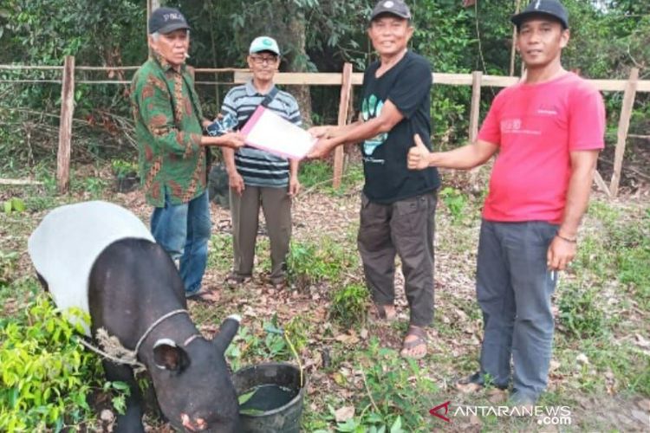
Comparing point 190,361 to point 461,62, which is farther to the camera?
point 461,62

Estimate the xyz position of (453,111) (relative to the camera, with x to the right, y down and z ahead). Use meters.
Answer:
(2.28, -1.86, 9.62)

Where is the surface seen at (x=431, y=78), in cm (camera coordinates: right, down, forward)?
(69, -90, 353)

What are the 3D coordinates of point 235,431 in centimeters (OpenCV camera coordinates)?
(-40, 96, 243)

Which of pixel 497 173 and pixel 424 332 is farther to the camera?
pixel 424 332

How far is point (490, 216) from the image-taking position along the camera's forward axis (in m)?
3.14

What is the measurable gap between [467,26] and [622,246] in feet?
24.2

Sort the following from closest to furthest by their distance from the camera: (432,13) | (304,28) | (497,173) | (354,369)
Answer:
(497,173) < (354,369) < (304,28) < (432,13)

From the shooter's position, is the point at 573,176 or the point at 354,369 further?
the point at 354,369

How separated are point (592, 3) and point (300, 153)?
1209cm

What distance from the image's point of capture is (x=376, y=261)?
417 centimetres

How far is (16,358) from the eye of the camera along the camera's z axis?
2.45m

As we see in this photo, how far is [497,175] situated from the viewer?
10.0ft

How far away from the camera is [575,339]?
4.14 meters

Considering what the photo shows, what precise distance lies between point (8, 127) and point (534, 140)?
8.88 m

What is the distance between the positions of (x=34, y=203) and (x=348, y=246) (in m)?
4.31

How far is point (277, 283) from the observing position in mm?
4902

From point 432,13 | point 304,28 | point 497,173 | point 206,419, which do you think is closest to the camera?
point 206,419

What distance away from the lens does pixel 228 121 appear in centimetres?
429

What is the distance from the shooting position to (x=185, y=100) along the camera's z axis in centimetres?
384

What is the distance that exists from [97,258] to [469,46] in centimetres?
1084

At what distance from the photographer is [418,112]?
3.64 meters

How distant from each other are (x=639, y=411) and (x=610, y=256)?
2.75m
